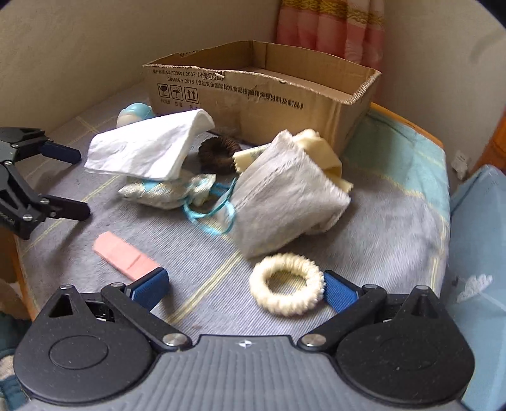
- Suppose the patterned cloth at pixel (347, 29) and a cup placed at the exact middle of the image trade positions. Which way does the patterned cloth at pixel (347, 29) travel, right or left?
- Left.
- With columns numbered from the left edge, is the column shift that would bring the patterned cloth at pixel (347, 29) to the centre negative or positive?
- Negative.
